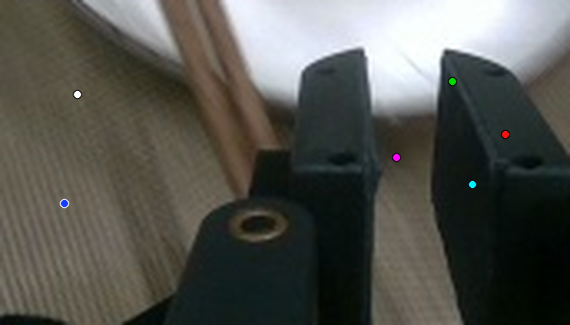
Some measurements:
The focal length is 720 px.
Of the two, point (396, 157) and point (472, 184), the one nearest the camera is point (472, 184).
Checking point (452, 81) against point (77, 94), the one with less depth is point (452, 81).
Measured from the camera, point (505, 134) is 8 centimetres away.
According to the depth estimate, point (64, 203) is 16 centimetres from the camera.
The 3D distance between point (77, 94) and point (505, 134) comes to 12 centimetres.
